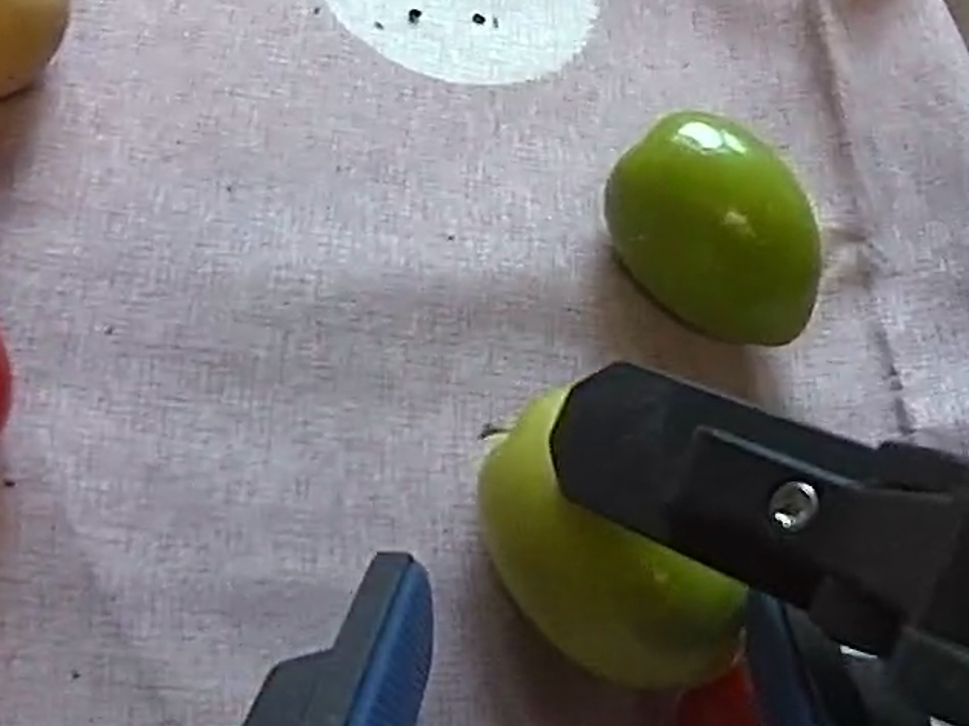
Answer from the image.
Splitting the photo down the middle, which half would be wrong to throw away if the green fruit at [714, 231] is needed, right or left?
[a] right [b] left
a
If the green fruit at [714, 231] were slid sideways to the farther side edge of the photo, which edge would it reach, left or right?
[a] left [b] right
a
